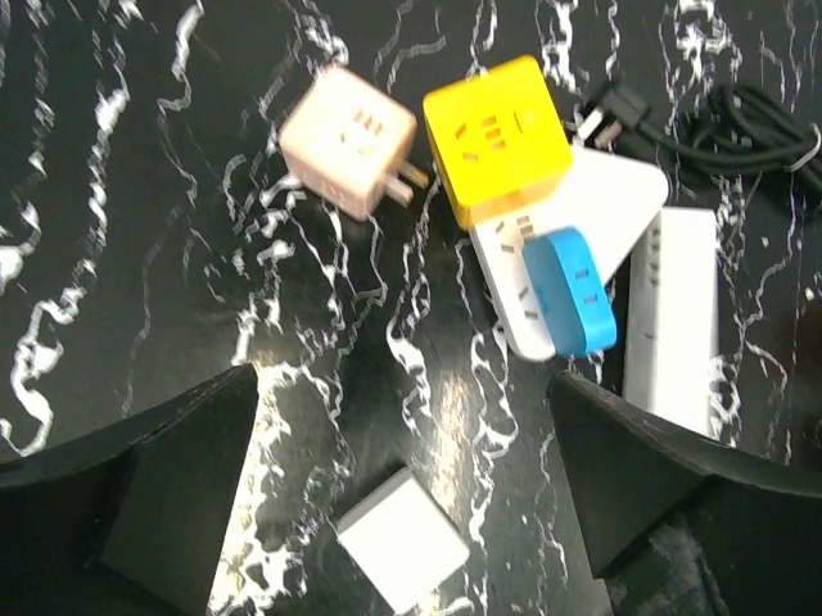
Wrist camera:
Turn the image a quarter turn counterclockwise. Which of the small white cube adapter at column 398, row 535 or the yellow cube adapter at column 501, row 148 would then be further right?
the small white cube adapter
From the camera's view, which way, right or left, would the yellow cube adapter at column 501, row 148 need to slide to meet the gripper?
left
Which of the small white cube adapter at column 398, row 535 or the yellow cube adapter at column 501, row 148 would a wiper moving downward from the image's top border reach sooner?
the yellow cube adapter
Sweeping left in the camera image, does the gripper travel toward or away from the yellow cube adapter at column 501, row 148?
away from
